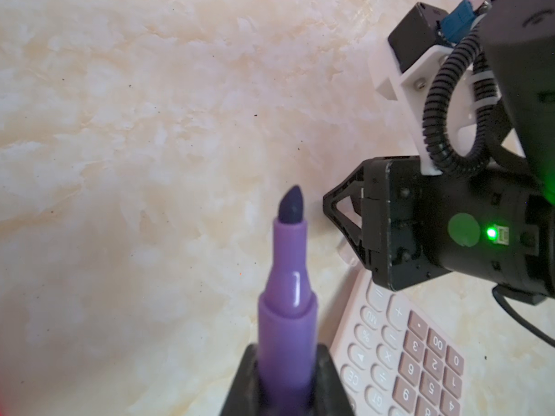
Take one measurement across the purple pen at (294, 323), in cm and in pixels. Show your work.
True span ~ 1.4 cm
Endpoints: (257, 322), (316, 324)
Span in the image = sqrt((316 - 257)**2 + (324 - 322)**2) = 59 px
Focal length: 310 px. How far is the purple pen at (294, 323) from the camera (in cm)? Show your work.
Depth = focal length * true span / span in the image = 310 * 1.4 / 59 = 7.4 cm
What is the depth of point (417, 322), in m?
0.245
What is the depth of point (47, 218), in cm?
17.8
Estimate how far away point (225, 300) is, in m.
0.205
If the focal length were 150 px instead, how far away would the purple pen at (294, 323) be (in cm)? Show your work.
Depth = focal length * true span / span in the image = 150 * 1.4 / 59 = 3.6 cm
